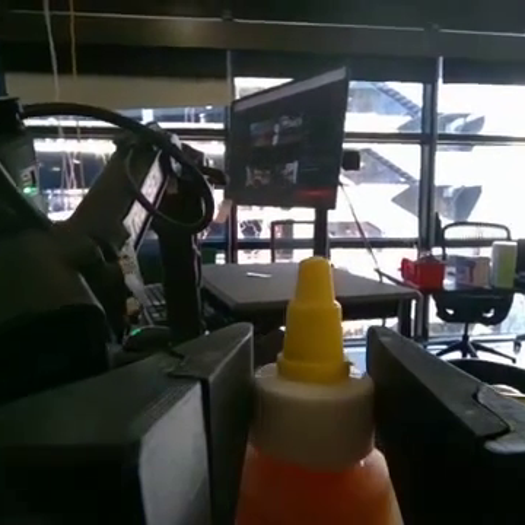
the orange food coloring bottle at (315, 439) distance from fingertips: 0.026 meters.
